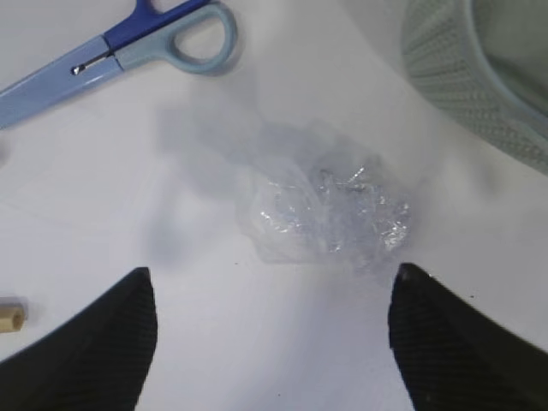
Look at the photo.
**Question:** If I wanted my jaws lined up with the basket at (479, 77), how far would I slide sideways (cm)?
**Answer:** Estimate: 5.8 cm right.

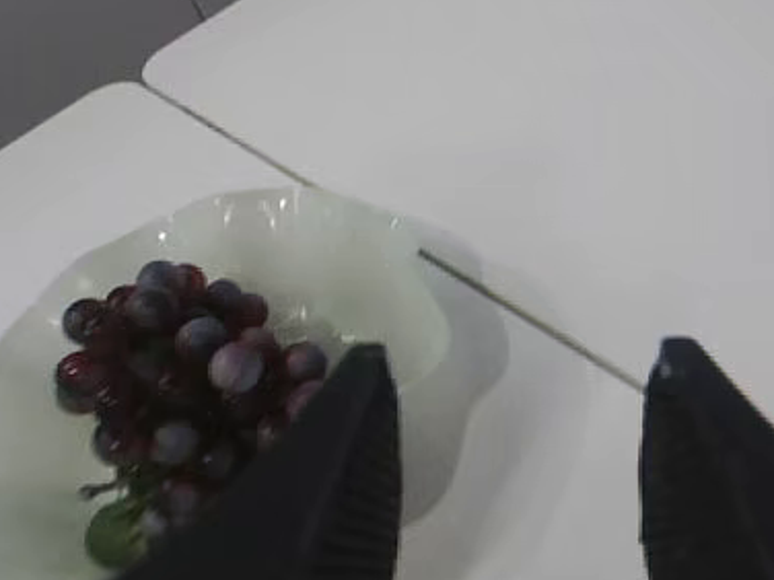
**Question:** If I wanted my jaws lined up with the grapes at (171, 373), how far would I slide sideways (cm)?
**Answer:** Estimate: 12.5 cm left.

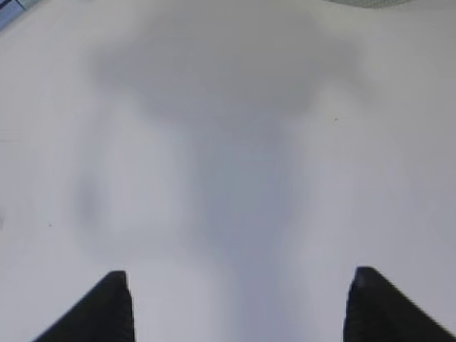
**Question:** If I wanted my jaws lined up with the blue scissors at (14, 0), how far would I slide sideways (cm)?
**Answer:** Estimate: 12.8 cm left.

